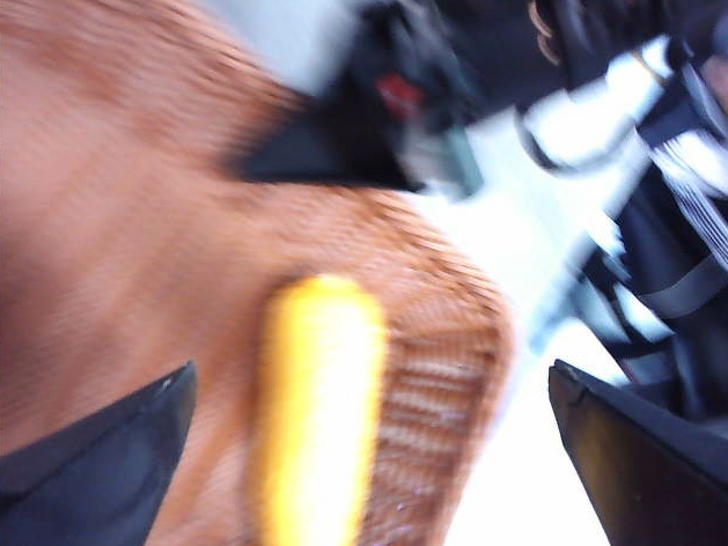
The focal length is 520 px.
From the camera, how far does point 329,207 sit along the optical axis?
26.5cm

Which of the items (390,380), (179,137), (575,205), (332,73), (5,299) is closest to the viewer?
(332,73)

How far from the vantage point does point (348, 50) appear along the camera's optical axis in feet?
0.639

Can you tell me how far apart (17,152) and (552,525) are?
0.391 metres

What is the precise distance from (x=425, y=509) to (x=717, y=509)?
190 millimetres

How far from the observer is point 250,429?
27.4 cm

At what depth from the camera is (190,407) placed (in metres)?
0.123

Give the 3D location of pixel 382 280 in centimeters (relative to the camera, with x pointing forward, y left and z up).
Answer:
(28.5, -1.0, -0.4)

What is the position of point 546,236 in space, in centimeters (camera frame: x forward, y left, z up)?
(47.6, -16.6, 3.3)

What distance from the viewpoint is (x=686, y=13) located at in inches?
7.10

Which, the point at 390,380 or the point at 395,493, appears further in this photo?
the point at 390,380

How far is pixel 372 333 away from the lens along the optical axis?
0.899 ft

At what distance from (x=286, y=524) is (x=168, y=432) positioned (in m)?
0.149

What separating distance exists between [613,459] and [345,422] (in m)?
0.167

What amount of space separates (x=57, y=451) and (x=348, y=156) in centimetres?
15.5

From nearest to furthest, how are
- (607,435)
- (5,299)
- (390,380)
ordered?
1. (607,435)
2. (5,299)
3. (390,380)

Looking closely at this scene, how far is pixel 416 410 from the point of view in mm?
285

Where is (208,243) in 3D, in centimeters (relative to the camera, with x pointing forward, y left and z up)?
(27.0, 7.9, 1.5)

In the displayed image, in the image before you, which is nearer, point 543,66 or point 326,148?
point 543,66

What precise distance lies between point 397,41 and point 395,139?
34 mm

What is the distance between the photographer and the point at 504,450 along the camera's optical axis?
0.372 m

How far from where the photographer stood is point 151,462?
0.105 meters

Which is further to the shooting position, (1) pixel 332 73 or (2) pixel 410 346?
(2) pixel 410 346
